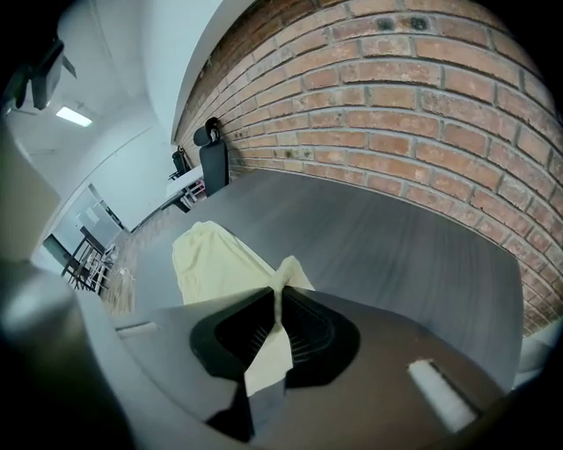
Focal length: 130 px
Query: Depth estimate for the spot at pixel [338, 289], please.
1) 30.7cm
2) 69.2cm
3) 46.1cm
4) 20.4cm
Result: 4)
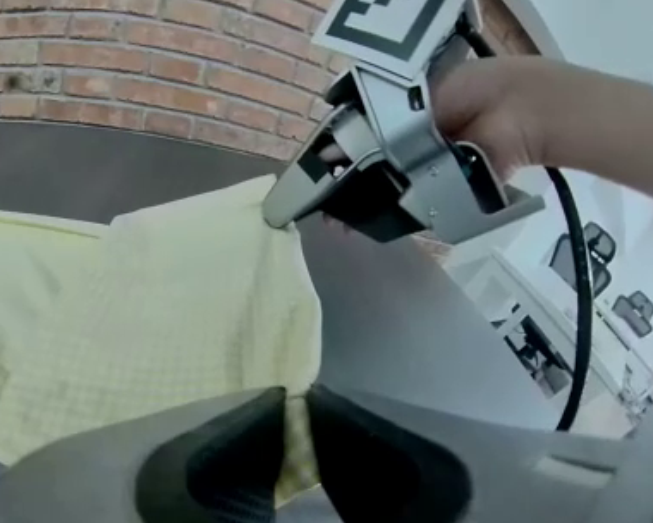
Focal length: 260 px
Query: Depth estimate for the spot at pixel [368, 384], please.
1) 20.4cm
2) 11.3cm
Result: 1)
